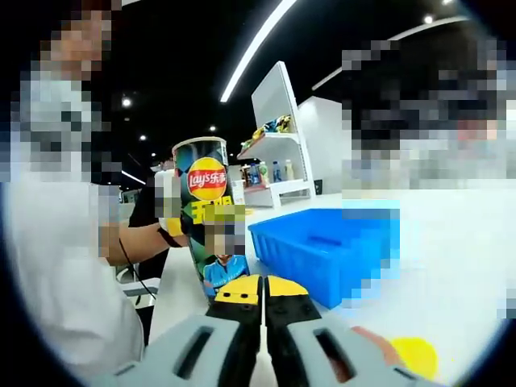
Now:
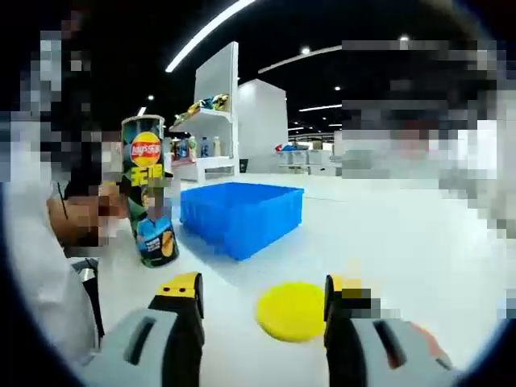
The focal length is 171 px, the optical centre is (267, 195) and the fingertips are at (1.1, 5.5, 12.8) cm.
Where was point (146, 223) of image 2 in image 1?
[214, 267]
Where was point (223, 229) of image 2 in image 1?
[312, 271]
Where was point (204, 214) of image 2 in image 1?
[286, 252]
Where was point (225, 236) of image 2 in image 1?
[314, 281]
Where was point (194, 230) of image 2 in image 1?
[275, 269]
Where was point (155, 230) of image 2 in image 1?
[226, 276]
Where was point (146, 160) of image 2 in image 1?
[209, 191]
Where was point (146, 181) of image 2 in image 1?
[211, 218]
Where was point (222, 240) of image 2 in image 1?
[310, 284]
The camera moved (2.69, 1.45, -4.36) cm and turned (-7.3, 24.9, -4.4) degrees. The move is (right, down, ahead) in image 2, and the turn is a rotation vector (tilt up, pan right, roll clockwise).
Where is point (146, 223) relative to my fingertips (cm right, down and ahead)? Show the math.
Match in image 1: (214, 267)
Lens distortion: too large to triangulate
Estimated depth ~ 17.4 cm
Right of the camera ~ -15.2 cm
Down from the camera ~ 3.6 cm
From the fingertips = (right, down, depth) - fingertips = (-15.2, 3.6, 17.4) - (1.1, 5.5, 12.8) = (-16.3, -1.9, 4.6) cm
Between the fingers? no
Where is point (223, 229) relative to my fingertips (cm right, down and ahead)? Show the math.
Match in image 1: (312, 271)
Lens distortion: too large to triangulate
Estimated depth ~ 22.3 cm
Right of the camera ~ -5.9 cm
Down from the camera ~ 4.6 cm
From the fingertips = (right, down, depth) - fingertips = (-5.9, 4.6, 22.3) - (1.1, 5.5, 12.8) = (-7.0, -0.9, 9.5) cm
Between the fingers? no
